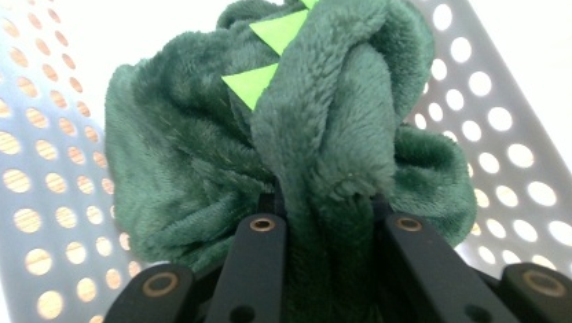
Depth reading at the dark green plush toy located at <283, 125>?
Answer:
78 mm
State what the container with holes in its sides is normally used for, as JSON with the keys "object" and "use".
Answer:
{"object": "perforated basket", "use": "holding or carrying laundry or other household items"}
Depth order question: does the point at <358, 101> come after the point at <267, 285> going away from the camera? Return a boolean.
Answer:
true
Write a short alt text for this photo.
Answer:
Gripper holding fuzzy green fabric with bright green spikes
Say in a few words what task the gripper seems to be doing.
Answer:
Handling a fuzzy item in a basket
